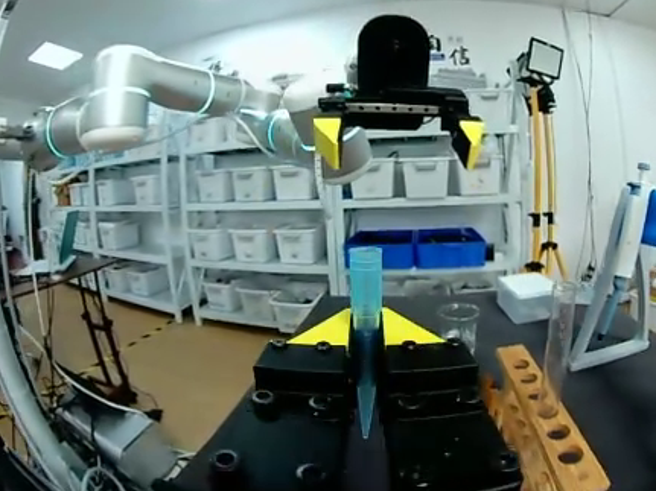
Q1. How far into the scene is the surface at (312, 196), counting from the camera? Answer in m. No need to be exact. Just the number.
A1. 2.05

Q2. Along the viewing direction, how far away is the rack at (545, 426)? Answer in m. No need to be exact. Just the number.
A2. 0.19

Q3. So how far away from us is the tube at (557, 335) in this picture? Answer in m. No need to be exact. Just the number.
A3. 0.19

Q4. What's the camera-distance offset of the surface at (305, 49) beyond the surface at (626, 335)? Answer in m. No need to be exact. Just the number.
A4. 1.97

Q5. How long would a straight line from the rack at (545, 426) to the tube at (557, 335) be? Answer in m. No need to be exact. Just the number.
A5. 0.09

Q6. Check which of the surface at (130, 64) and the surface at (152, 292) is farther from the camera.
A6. surface at (152, 292)

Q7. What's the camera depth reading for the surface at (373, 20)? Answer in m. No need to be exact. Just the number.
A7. 0.23

